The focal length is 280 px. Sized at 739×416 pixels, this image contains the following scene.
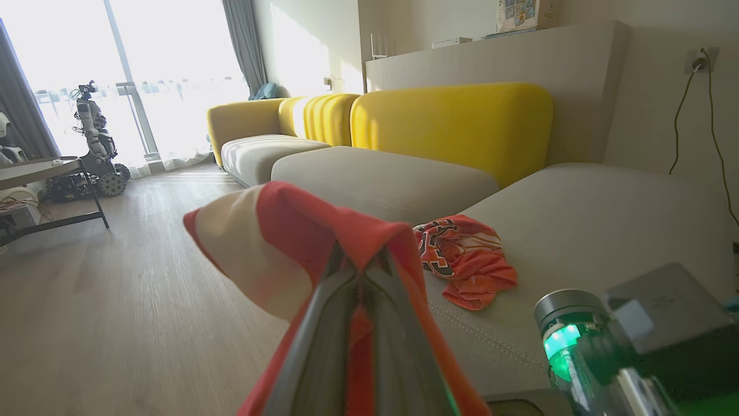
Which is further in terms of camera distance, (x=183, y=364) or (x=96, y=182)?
(x=96, y=182)

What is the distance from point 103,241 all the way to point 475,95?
7.326ft

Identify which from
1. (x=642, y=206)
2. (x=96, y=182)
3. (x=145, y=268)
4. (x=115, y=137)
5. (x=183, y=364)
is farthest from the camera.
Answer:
(x=115, y=137)

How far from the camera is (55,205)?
2.411m

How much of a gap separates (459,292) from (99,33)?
425.0 cm

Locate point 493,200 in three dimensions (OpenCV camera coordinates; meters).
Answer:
(0.381, 0.003, 0.845)

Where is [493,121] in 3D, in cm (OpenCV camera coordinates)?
(52.4, -32.5, 116.5)

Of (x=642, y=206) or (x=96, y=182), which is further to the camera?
(x=96, y=182)

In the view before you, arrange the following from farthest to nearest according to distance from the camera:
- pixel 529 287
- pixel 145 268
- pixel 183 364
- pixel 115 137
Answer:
1. pixel 115 137
2. pixel 145 268
3. pixel 183 364
4. pixel 529 287

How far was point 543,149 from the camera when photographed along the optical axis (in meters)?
1.244

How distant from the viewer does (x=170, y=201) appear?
227.7 cm

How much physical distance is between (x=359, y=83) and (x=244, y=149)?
1.070 meters

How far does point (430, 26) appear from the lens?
79.76 inches

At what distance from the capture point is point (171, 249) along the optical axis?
150.7 centimetres

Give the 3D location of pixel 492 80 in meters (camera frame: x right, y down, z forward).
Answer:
(0.656, -0.623, 1.459)

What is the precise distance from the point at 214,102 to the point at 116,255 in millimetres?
2646

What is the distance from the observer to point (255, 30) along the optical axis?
144.48 inches

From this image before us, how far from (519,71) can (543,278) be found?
1.217 meters

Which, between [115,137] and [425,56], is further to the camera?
[115,137]

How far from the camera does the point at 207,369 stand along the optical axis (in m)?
0.797

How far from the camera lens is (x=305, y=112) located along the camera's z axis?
8.106 feet

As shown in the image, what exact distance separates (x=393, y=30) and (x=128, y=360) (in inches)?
101.29

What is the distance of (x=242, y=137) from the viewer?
2834mm
